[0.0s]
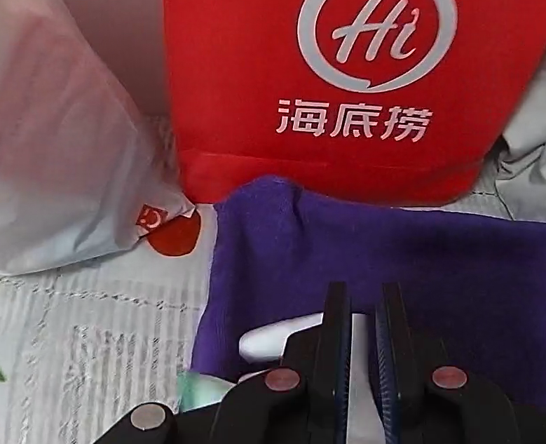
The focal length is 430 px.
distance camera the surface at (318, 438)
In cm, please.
6.9 cm
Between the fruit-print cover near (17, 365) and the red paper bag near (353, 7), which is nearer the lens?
the red paper bag
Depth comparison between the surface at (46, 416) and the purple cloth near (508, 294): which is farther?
the purple cloth near (508, 294)
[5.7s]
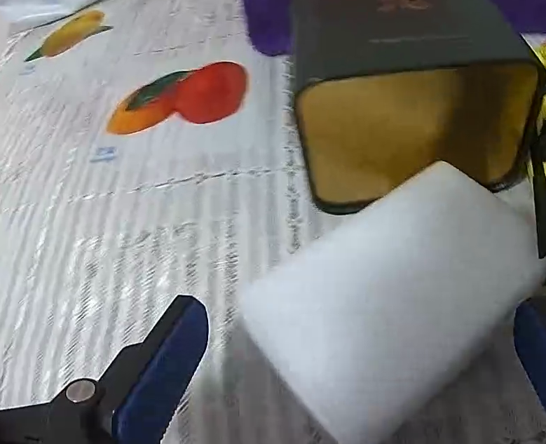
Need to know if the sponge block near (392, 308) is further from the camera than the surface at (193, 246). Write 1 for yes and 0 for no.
0
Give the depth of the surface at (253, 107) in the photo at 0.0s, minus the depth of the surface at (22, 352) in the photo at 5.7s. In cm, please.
9.7 cm
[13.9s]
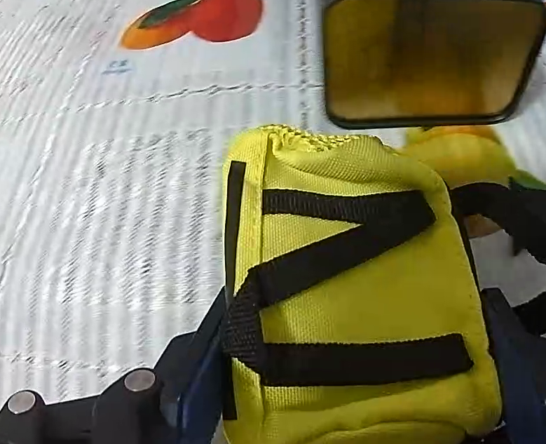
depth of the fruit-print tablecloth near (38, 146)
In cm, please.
18.6 cm
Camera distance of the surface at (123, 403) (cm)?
7.6 cm
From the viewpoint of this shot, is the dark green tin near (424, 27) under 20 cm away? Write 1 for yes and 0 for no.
1
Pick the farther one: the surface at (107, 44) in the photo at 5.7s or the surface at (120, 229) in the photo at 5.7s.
the surface at (107, 44) in the photo at 5.7s
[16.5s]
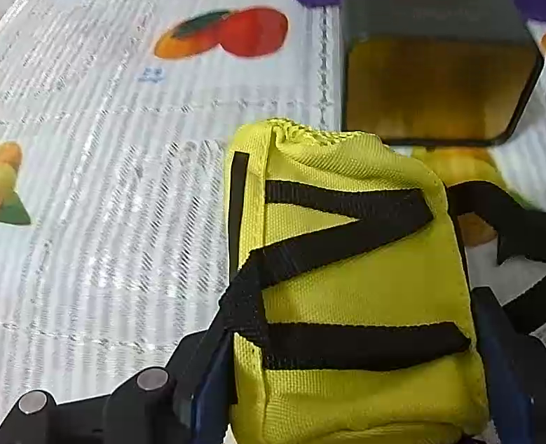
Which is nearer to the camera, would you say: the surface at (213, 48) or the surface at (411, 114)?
the surface at (411, 114)
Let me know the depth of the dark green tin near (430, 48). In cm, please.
13.9 cm
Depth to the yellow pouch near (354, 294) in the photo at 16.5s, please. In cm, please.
10.8 cm
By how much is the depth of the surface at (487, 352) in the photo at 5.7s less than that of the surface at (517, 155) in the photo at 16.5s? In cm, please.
6.2 cm
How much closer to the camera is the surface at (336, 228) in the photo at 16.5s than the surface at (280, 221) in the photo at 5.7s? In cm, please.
4.6 cm
